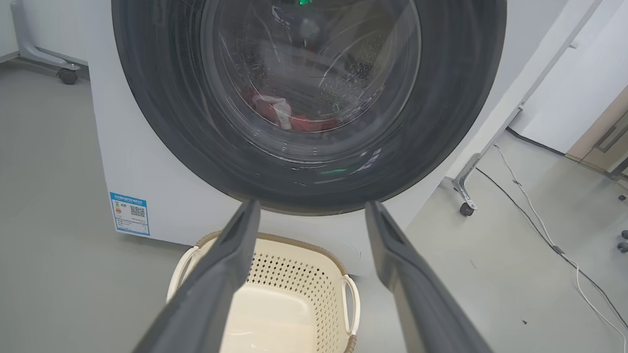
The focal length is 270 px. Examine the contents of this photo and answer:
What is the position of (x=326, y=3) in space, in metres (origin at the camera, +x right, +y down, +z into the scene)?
(0.017, -0.228, 0.346)

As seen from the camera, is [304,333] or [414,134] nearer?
[414,134]

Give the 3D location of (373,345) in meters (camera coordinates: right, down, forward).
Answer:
(0.124, 0.354, 0.524)

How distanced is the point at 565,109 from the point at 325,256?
125.42 inches

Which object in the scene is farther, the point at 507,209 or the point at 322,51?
the point at 507,209

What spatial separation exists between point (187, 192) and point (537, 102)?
316.4 centimetres

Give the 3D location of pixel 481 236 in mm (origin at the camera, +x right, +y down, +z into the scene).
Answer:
(668, 242, 1014)

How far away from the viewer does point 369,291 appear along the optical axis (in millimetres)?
635

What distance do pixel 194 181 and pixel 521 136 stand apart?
3274mm

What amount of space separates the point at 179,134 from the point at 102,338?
13.61 inches

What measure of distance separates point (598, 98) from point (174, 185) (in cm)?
358.4

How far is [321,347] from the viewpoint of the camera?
1.479ft

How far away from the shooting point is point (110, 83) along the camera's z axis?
347mm

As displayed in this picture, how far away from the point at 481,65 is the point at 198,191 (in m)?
0.458

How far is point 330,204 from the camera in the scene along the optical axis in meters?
0.417

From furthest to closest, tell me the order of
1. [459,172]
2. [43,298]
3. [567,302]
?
[459,172]
[567,302]
[43,298]

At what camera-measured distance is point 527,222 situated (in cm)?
125.3

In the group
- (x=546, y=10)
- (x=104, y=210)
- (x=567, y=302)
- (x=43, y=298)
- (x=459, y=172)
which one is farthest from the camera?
(x=459, y=172)

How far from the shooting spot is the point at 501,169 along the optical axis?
1.757 metres

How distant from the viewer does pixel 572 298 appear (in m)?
0.885

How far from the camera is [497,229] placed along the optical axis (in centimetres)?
110.4

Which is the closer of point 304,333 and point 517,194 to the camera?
point 304,333

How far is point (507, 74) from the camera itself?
352 millimetres
